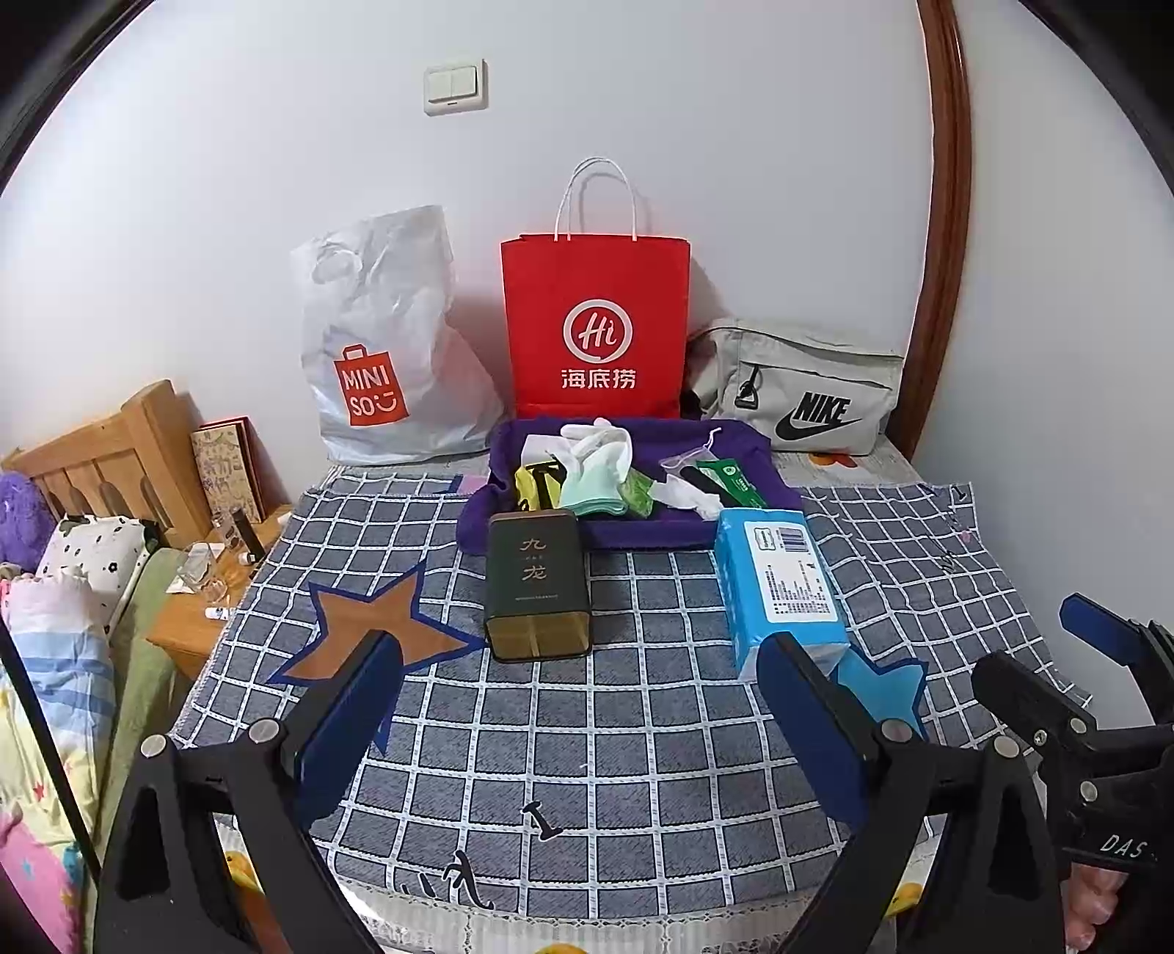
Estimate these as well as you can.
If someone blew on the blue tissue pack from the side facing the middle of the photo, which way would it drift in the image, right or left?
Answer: right
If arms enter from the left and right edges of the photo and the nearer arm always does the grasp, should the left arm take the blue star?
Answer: no
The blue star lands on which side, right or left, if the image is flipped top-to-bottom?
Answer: right
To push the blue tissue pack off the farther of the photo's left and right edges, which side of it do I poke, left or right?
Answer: right
